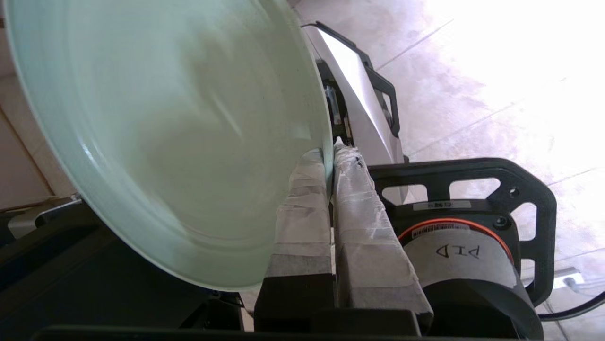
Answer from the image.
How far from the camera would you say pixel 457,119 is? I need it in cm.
Looks like 102.3 centimetres.
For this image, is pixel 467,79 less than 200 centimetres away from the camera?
Yes.
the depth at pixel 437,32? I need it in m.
Maybe 0.914 metres.
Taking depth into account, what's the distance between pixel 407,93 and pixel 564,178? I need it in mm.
About 618 millimetres apart.
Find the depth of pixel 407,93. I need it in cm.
It's about 102.3 centimetres away.
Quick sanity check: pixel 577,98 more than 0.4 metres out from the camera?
Yes.
